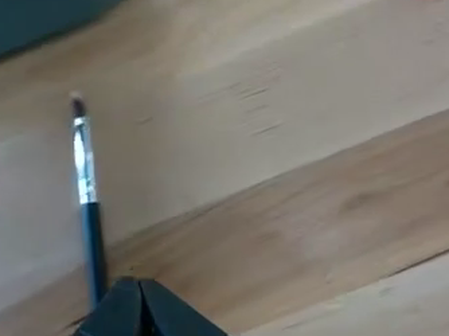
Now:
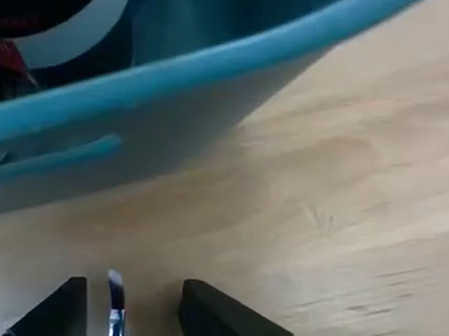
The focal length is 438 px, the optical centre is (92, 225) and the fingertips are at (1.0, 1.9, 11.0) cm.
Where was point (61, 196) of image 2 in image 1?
[26, 43]
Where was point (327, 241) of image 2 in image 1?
[222, 48]
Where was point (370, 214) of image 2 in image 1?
[252, 22]
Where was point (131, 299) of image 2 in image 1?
[89, 110]
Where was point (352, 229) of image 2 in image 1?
[240, 35]
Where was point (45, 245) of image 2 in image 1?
[15, 91]
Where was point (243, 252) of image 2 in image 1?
[162, 67]
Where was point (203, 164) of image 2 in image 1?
[125, 13]
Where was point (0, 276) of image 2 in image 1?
out of view
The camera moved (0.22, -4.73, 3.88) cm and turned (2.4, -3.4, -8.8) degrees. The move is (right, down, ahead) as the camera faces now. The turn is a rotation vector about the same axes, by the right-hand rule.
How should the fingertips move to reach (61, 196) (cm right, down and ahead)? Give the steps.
In image 1: (26, 43)
Lens distortion: small
Corrected for the turn = (26, 43) rotated by (-2.4, 3.4, 8.8) degrees = (80, 59)
Shift in y = 59 - 196 = -137 px
Pixels from centre = 59 - 225 = -166 px
Depth = (focal length · move down - pixels from centre · move ahead) / shift = (438 · (-4.73) - (-166) · 3.88) / (-137) = (-2071.74 - (-644.08)) / (-137) = -1427.66 / (-137) = 10.4 cm
Right of the camera = (x - centre x) · depth / focal length = (61 - 92) · 10.4 / 438 = -0.7 cm
Down from the camera = (y - centre y) · depth / focal length = (196 - 225) · 10.4 / 438 = -0.7 cm
Offset = (right, down, depth) - fingertips = (-0.7, -0.7, 10.4) - (1.0, 1.9, 11.0) = (-1.7, -2.6, -0.6) cm
Would the fingertips close on that exact spot? no
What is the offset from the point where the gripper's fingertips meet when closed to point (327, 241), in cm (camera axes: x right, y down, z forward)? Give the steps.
In image 1: (222, 48)
Lens distortion: small
Corrected for the turn = (222, 48) rotated by (-2.4, 3.4, 8.8) degrees = (273, 89)
Shift in y = 89 - 241 = -152 px
Pixels from centre = 89 - 225 = -136 px
Depth = (focal length · move down - pixels from centre · move ahead) / shift = (438 · (-4.73) - (-136) · 3.88) / (-152) = (-2071.74 - (-527.68)) / (-152) = -1544.06 / (-152) = 10.2 cm
Right of the camera = (x - centre x) · depth / focal length = (327 - 92) · 10.2 / 438 = 5.5 cm
Down from the camera = (y - centre y) · depth / focal length = (241 - 225) · 10.2 / 438 = 0.4 cm
Offset = (right, down, depth) - fingertips = (5.5, 0.4, 10.2) - (1.0, 1.9, 11.0) = (4.5, -1.5, -0.8) cm
Would the fingertips close on that exact spot? maybe
